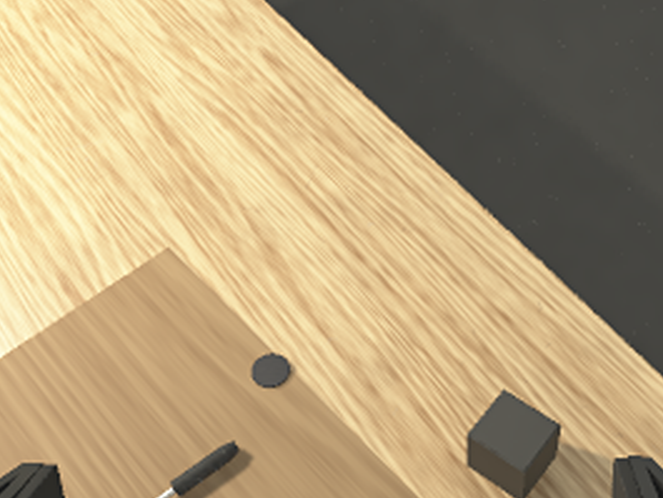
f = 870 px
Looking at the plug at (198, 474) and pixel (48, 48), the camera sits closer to the plug at (198, 474).
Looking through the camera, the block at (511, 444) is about 43.1 cm away.
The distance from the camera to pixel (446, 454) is 47.7 cm.
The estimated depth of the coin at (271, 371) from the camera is 52.5 cm.
